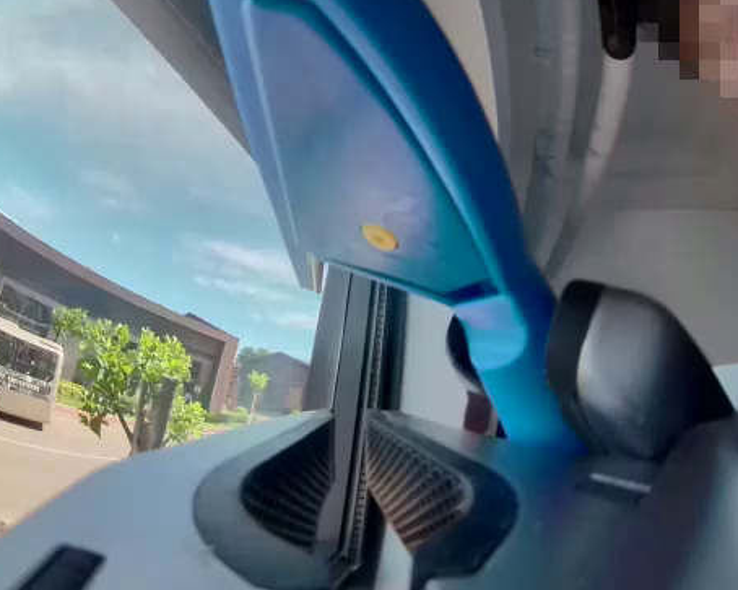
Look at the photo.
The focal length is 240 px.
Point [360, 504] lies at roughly 36cm from the camera.
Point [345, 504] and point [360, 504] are 3cm apart.
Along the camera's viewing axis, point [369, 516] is 36cm out.
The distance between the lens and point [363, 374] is 46cm.
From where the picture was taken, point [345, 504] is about 36cm away.
